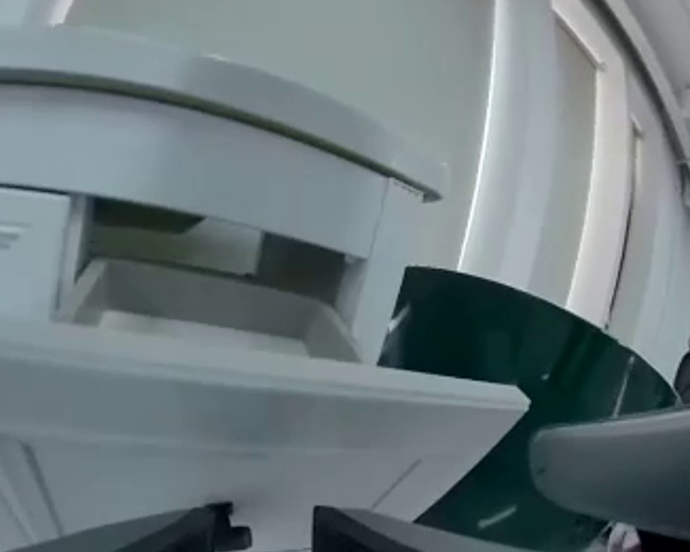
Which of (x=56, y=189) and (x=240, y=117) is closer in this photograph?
(x=56, y=189)

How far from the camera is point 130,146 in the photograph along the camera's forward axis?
0.23 metres

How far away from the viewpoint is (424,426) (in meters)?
0.13

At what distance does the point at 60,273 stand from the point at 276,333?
0.23 metres

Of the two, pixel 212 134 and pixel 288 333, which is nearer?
pixel 212 134

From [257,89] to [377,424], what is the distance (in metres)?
0.28

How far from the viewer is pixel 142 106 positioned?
23.3cm

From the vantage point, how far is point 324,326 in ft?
1.14

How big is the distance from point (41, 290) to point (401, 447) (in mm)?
301

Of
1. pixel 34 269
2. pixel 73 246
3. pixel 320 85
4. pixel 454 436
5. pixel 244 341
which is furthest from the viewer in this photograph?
pixel 320 85

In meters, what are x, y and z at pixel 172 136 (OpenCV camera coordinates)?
(-0.138, -0.127, 0.248)

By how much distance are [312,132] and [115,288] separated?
242 millimetres

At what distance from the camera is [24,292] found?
0.628 ft

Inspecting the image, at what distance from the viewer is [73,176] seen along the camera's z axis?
20.9cm

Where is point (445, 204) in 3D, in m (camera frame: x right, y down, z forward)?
(0.373, -0.272, 1.237)

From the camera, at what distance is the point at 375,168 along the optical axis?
347mm

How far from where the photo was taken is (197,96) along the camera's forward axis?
0.24 metres
